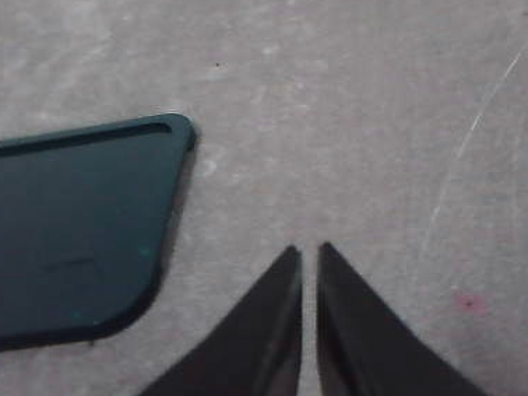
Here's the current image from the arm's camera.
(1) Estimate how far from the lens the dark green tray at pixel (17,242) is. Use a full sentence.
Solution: In camera coordinates, the dark green tray has a depth of 0.328 meters.
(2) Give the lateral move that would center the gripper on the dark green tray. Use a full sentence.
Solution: The horizontal offset in the image from the tool tip to the dark green tray is 0.150 meters to the left.
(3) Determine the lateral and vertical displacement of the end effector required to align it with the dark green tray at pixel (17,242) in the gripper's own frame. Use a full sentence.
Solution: The sideways and vertical offset from the gripper's axis to the dark green tray at pixel (17,242) is 0.150 meters to the left and 0.108 meters down.
